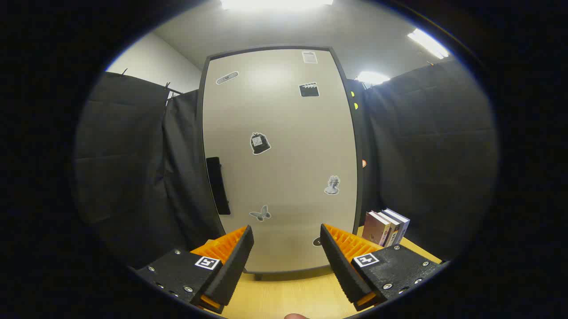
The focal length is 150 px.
Prompt: Find the distance between the surface at x=320, y=64 and the camera. Round it.
Response: 29cm

Prompt: Estimate depth: the surface at x=253, y=137. Round it.
Response: 31cm

Prompt: What is the direct line distance between the surface at x=225, y=106 and the surface at x=273, y=167? Round it.
Response: 20cm

Prompt: How do the surface at x=273, y=167 and the surface at x=167, y=132 compare, which is closer to the camera?
Response: the surface at x=273, y=167

Prompt: Distance of the surface at x=301, y=98 from the lens? Round it.
Response: 30cm

